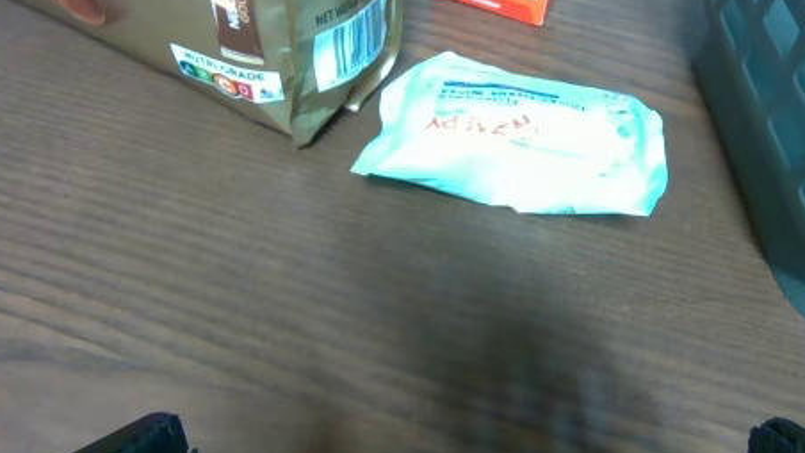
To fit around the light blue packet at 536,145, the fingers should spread 5.6 centimeters.
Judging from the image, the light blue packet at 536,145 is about 12.6 centimeters long.
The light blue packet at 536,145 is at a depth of 23.4 centimeters.
